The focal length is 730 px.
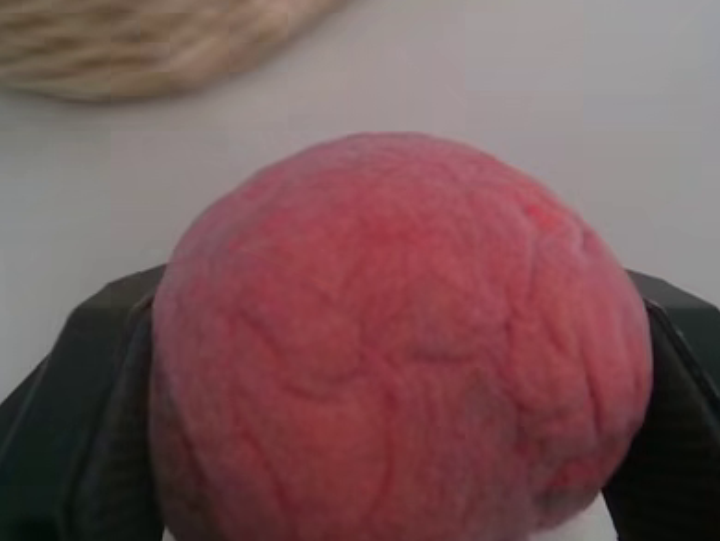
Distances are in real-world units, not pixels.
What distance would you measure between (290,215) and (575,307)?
0.090 feet

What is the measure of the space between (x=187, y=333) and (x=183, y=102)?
14.7cm

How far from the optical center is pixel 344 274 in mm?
64

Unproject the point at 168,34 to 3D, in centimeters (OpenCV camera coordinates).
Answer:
(-4.9, -6.1, 18.2)

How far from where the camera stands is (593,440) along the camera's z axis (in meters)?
0.068

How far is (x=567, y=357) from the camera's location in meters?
0.065

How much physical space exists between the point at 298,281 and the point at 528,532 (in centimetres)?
3.2

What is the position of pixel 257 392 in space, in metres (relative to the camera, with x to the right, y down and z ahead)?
(-0.009, 0.010, 0.063)

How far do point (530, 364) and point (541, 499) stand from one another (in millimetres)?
14

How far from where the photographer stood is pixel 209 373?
6.4cm

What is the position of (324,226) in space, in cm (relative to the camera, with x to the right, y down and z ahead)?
(-0.3, -0.4, 6.7)

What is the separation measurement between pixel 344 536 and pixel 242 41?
0.156 m

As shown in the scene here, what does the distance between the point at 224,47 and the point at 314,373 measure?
0.483ft

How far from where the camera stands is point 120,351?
0.221 feet

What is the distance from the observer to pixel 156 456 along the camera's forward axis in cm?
6.9

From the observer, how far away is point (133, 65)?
18.6 cm

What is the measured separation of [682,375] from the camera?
68mm

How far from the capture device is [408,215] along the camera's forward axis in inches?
2.64
